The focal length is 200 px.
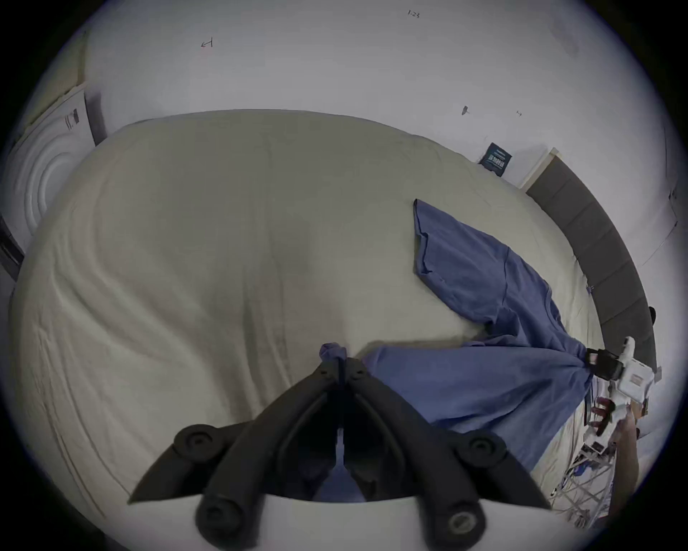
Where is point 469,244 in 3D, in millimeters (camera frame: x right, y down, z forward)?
(202, -52, 287)

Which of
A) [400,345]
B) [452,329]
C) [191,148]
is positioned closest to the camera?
[400,345]

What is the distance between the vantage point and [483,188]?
504mm

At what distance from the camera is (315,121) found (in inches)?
17.83

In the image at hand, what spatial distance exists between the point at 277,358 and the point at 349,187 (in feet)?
0.85

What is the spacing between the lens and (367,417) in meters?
0.07

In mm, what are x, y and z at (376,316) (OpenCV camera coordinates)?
(31, 39, 196)

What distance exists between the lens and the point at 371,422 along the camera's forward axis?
0.225 ft

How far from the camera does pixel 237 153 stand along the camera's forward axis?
0.29m

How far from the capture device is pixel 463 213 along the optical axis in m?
0.36

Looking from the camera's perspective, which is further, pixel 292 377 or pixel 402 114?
pixel 402 114

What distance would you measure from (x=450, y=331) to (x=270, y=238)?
228 millimetres

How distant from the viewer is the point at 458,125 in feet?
1.97

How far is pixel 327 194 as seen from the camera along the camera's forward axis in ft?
0.90

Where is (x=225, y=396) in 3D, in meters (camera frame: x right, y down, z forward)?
(-0.094, 0.095, 0.126)

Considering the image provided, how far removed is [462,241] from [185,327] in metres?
0.37

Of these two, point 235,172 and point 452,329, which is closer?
point 452,329

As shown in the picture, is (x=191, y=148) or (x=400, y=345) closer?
(x=400, y=345)

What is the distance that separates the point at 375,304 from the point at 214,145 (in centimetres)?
42.0

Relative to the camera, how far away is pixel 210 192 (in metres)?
0.23

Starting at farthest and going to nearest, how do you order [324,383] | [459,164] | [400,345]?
[459,164] > [400,345] > [324,383]

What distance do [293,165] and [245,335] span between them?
0.899ft

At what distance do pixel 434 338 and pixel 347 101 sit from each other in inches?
30.46
